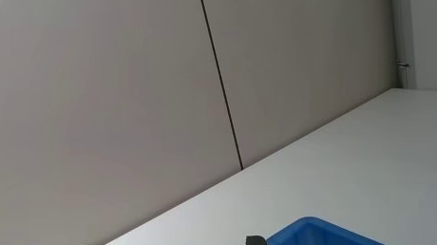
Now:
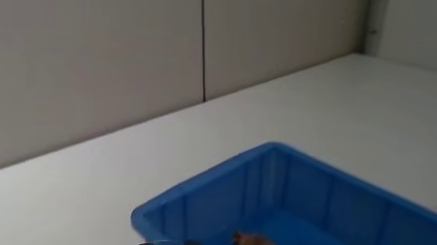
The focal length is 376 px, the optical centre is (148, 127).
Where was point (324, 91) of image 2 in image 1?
[363, 139]
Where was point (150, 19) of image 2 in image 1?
[173, 107]
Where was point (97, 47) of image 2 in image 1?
[128, 143]
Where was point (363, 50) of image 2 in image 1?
[400, 85]
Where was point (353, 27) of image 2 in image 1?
[382, 65]
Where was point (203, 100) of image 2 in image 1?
[241, 167]
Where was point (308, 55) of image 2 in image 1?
[340, 103]
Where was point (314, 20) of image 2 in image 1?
[338, 69]
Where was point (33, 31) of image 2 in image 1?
[69, 142]
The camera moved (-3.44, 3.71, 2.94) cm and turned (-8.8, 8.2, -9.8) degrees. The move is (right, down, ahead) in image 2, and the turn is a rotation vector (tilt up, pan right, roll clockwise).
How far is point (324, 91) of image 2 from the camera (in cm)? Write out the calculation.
Same point in image 1: (363, 139)
Lens distortion: small
Corrected for the turn = (363, 139) rotated by (8.8, -8.2, 9.8) degrees = (297, 112)
Disparity in x = 297 − 324 = -27 px
Pixels from centre = 297 − 148 = 149 px
Depth = (focal length × move right − pixels from centre × move ahead) ÷ disparity = (376 × (-3.44) − 149 × 2.94) ÷ (-27) = (-1293.44 − 438.06) ÷ (-27) = -1731.5 ÷ (-27) = 64.1 cm
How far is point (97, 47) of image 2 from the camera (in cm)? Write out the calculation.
Same point in image 1: (128, 143)
Lens distortion: small
Corrected for the turn = (128, 143) rotated by (8.8, -8.2, 9.8) degrees = (76, 77)
Disparity in y = 77 − 47 = 30 px
Pixels from centre = 77 − 127 = -50 px
Depth = (focal length × move down − pixels from centre × move ahead) ÷ disparity = (376 × 3.71 − (-50) × 2.94) ÷ 30 = (1394.96 − (-147)) ÷ 30 = 1541.96 ÷ 30 = 51.4 cm
